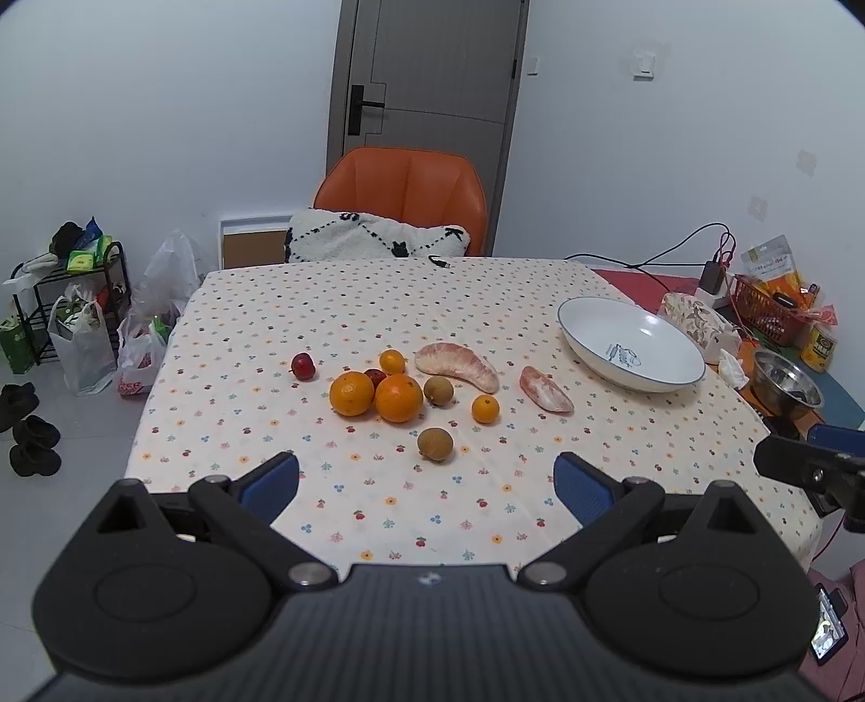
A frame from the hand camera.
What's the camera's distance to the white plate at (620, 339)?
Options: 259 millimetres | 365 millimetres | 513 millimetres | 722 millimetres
513 millimetres
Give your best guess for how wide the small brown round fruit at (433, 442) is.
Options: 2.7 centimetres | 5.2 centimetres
2.7 centimetres
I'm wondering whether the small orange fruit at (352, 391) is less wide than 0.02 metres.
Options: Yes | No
No
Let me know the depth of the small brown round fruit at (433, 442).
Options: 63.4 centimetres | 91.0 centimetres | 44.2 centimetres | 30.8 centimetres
30.8 centimetres
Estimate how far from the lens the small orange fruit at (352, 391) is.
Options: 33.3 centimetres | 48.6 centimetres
33.3 centimetres
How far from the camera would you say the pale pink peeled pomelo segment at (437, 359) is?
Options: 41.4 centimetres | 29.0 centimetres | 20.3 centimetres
41.4 centimetres
